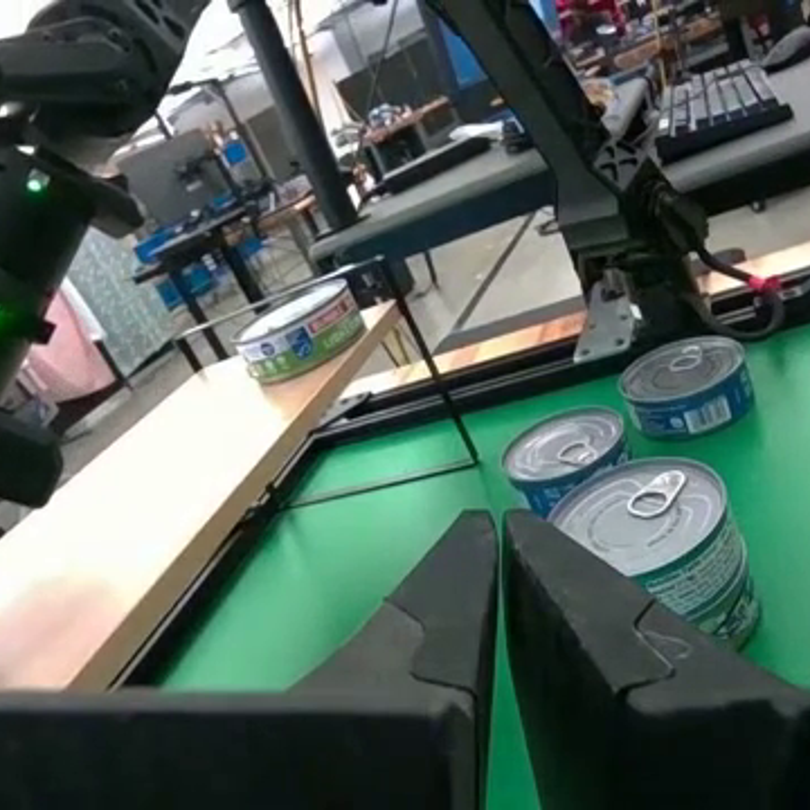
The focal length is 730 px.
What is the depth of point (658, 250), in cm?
56.0
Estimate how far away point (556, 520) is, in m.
0.360
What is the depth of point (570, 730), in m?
0.069
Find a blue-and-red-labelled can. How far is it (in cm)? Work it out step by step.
Pixel: (687, 392)
Opposite edges: (628, 403), (748, 373)
Apparent span = sqrt((748 - 628)^2 + (403 - 373)^2) = 124 px
Physical span ≈ 7.9 cm
Depth = focal length * physical span / apparent span = 730 * 7.9 / 124 = 46.5 cm
